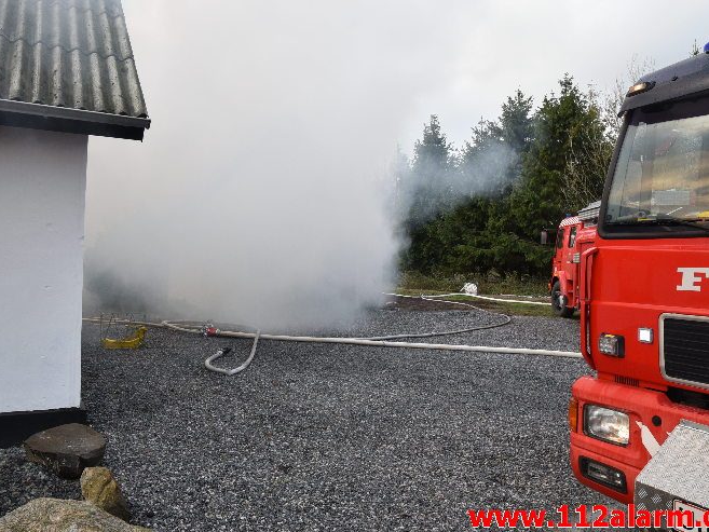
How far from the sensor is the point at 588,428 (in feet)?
9.16

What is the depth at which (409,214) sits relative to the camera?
89.1ft

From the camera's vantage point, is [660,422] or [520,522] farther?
[520,522]

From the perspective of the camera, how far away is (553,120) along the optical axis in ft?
75.8

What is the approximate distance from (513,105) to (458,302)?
53.1ft

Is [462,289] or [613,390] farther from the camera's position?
[462,289]

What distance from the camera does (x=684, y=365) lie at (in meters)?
2.46

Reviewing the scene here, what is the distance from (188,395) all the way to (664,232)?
4.43 metres

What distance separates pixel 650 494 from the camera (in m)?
2.20

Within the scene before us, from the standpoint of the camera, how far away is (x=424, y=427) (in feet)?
15.5

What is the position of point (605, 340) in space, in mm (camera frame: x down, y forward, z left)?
(386, 2807, -1303)

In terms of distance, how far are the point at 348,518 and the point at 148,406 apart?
2612 millimetres

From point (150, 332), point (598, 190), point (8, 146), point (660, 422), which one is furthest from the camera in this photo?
point (598, 190)

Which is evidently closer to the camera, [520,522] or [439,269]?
[520,522]

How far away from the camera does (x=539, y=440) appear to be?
447 centimetres

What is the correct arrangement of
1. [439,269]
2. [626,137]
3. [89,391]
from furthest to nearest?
[439,269], [89,391], [626,137]

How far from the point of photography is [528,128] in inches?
1049

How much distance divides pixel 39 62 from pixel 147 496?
3.32 meters

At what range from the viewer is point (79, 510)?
2.43 m

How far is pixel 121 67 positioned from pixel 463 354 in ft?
19.1

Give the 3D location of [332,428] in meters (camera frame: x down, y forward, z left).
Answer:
(1.40, 4.60, 0.19)

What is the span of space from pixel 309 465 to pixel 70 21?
14.3ft

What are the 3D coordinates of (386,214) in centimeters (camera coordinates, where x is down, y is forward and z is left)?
(-128, 1322, -80)
